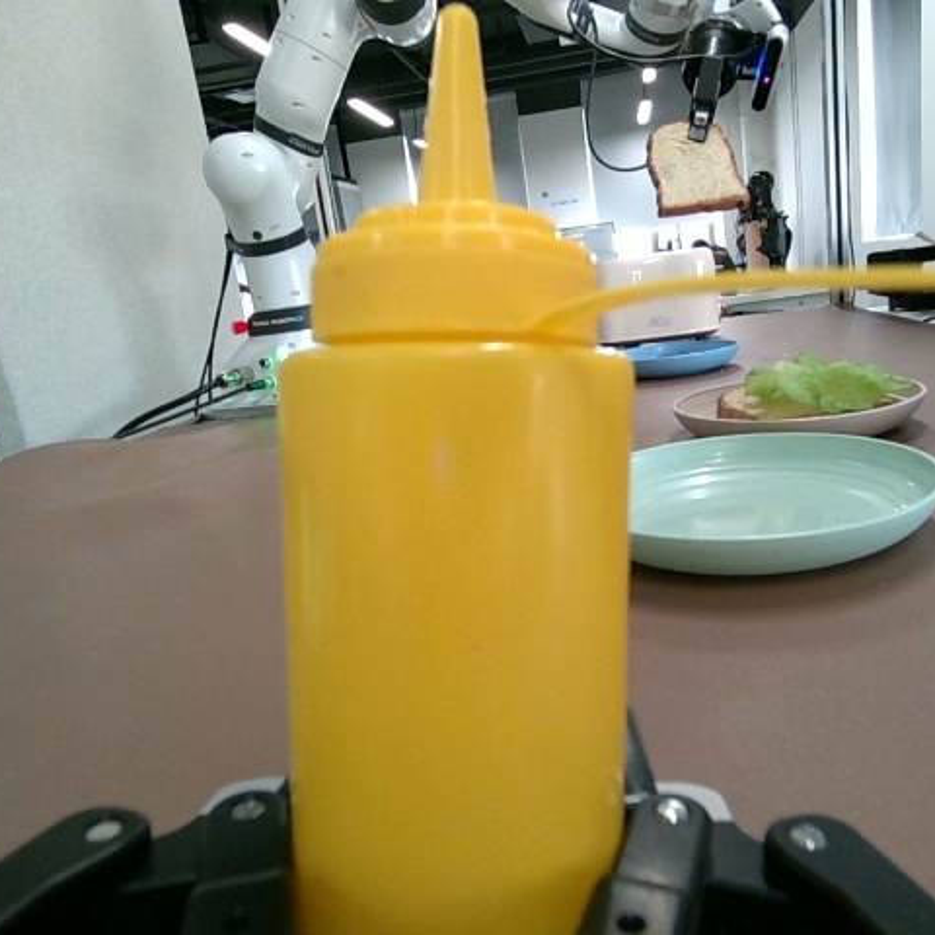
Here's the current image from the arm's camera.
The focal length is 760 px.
wrist-cam vertical offset from the tool axis to the yellow squeeze bottle = up by 3 inches
